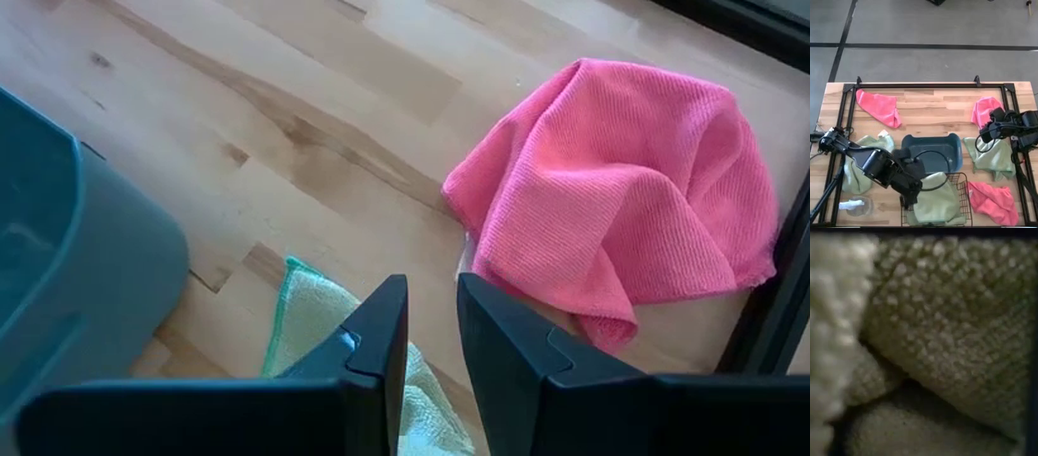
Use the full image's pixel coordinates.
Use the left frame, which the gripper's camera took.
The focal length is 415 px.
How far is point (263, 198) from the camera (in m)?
0.28
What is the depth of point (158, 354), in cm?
25.7
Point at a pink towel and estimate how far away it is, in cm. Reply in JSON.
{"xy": [620, 190], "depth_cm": 22.6}
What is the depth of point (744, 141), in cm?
25.4
